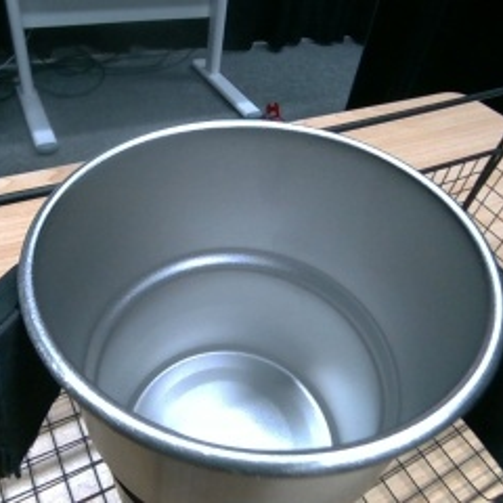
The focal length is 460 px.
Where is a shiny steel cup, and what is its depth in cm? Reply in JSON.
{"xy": [260, 277], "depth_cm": 11.3}
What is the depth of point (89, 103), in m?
1.645
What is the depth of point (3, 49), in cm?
178.5
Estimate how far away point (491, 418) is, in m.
0.070
